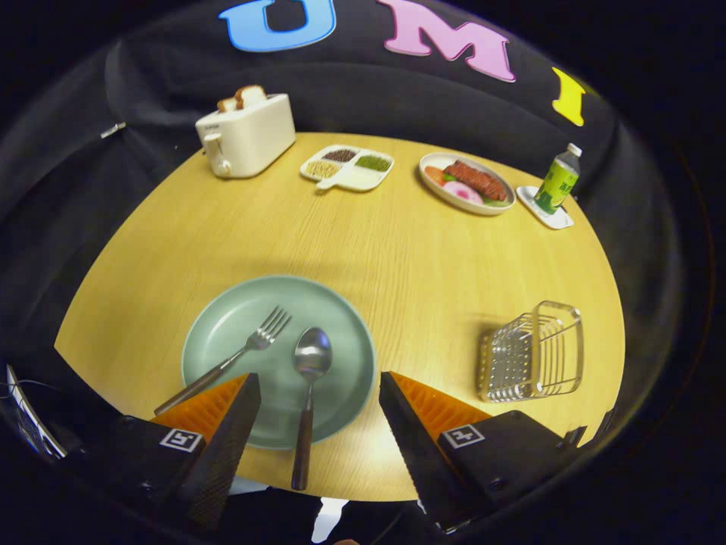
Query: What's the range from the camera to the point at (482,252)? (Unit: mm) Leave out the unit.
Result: 351
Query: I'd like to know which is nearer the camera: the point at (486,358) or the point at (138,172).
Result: point at (486,358)
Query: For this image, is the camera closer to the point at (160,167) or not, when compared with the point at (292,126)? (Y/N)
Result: N
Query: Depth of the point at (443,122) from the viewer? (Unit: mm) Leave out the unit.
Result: 554
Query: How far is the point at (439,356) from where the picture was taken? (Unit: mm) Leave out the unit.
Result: 251
